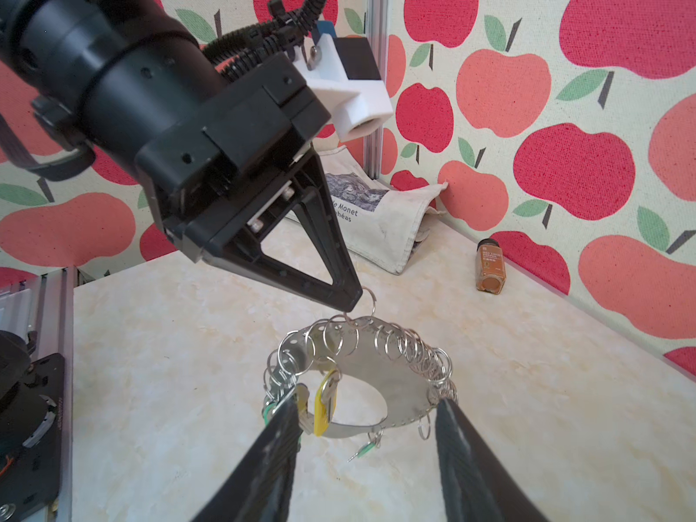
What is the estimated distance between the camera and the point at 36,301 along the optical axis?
54.4 centimetres

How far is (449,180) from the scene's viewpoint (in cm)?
68.4

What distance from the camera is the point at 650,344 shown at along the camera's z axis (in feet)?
1.505

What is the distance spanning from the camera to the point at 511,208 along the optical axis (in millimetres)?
579

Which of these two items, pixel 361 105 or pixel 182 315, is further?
pixel 182 315

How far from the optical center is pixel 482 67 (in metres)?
0.526

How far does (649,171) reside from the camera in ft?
1.273

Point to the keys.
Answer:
[365,448]

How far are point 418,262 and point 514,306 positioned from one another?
19.0 cm

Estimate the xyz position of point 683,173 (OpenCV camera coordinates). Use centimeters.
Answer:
(45.3, -11.1, 36.1)

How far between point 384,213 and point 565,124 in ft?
1.097

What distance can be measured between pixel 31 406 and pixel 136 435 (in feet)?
0.388

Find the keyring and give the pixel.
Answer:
(378, 361)

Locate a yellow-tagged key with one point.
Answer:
(326, 403)

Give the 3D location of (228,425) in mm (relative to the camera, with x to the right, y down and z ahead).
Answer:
(-148, 193, 386)

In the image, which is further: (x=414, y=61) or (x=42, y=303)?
(x=414, y=61)

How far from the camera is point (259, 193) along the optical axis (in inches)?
4.99

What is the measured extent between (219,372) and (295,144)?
0.406 m

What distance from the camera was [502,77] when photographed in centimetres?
50.4

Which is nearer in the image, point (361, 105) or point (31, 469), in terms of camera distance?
point (361, 105)
